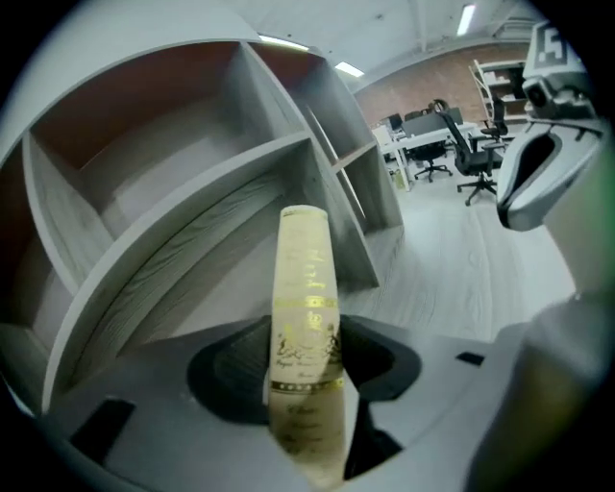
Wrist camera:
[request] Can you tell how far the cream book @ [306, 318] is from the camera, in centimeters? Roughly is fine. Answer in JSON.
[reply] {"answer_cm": 8}
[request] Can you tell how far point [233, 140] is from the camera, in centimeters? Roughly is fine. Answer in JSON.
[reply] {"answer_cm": 22}
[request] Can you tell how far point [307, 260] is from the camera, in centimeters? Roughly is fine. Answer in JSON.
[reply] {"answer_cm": 10}
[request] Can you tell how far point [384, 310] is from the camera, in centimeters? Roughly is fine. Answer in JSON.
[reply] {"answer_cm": 26}
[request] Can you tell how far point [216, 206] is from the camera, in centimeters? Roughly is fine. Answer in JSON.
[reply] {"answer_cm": 19}
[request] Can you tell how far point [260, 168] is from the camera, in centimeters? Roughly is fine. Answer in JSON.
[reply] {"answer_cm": 19}
